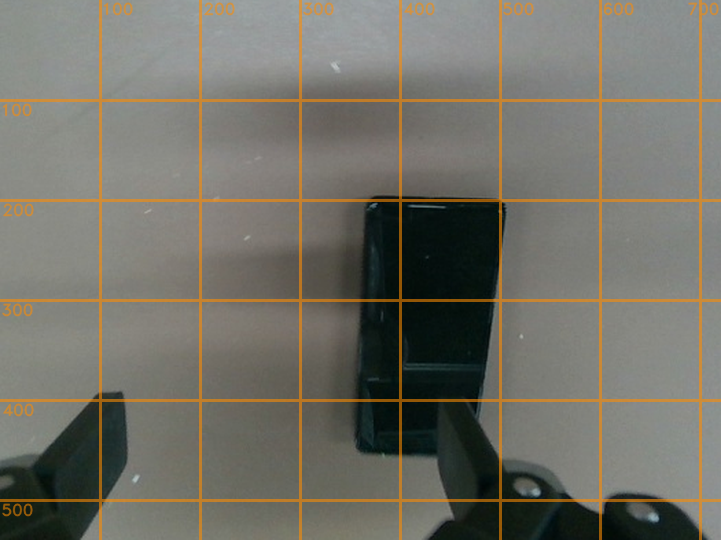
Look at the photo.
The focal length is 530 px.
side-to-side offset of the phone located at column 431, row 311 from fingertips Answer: From here, 70 mm to the right.
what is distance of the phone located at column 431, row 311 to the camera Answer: Close to 283 mm.
